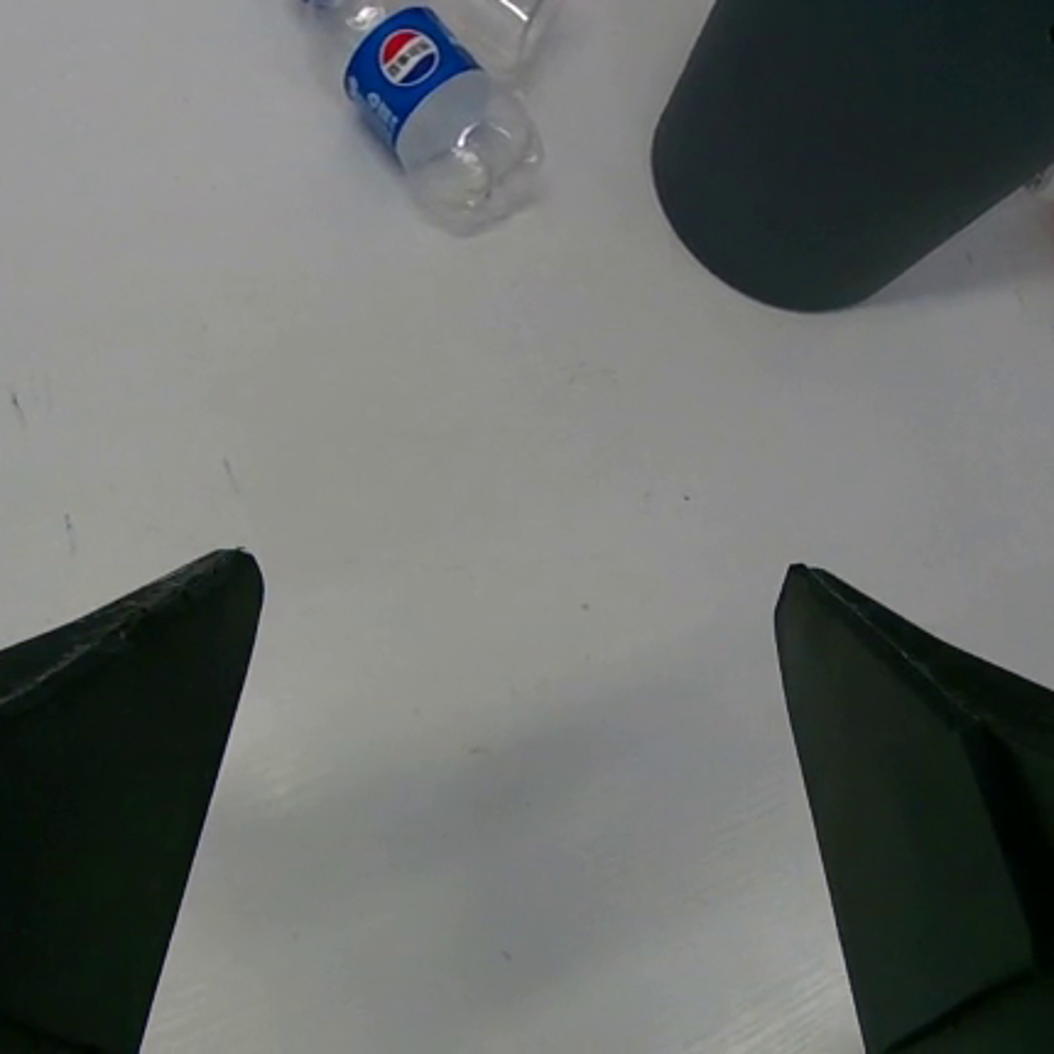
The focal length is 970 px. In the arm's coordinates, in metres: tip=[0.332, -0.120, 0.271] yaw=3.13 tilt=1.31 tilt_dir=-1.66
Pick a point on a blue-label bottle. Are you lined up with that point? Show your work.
Blue-label bottle: at (417, 87)
Where the gripper would land, going straight down: (348, 770)
Error right in the image ≈ -0.004 m
Error up in the image ≈ 0.285 m
Image right, in the arm's axes = (cos(yaw), sin(yaw)) = (cos(3.13), sin(3.13)) = (-1.000, 0.012)
Image up, in the arm's axes = (-sin(yaw), cos(yaw)) = (-0.012, -1.000)
Move = error right × image right + error up × image up = -0.004 × (-1.000, 0.012) + 0.285 × (-0.012, -1.000) = (0.001, -0.285) m
Goal = tip + move = (0.332, -0.120) + (0.001, -0.285) = (0.333, -0.405) m
Length of the move = √(0.001² + (-0.285)²) = 0.285 m
Lined up (within 0.02 m)? 0.285 ≥ 0.02, so no
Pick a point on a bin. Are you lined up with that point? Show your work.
Bin: at (895, 99)
Where the gripper would land, going straight down: (348, 770)
Error right in the image ≈ 0.168 m
Error up in the image ≈ 0.238 m
Image right, in the arm's axes = (cos(yaw), sin(yaw)) = (cos(3.13), sin(3.13)) = (-1.000, 0.012)
Image up, in the arm's axes = (-sin(yaw), cos(yaw)) = (-0.012, -1.000)
Move = error right × image right + error up × image up = 0.168 × (-1.000, 0.012) + 0.238 × (-0.012, -1.000) = (-0.171, -0.236) m
Goal = tip + move = (0.332, -0.120) + (-0.171, -0.236) = (0.161, -0.356) m
Length of the move = √((-0.171)² + (-0.236)²) = 0.291 m
Lined up (within 0.02 m)? 0.291 ≥ 0.02, so no
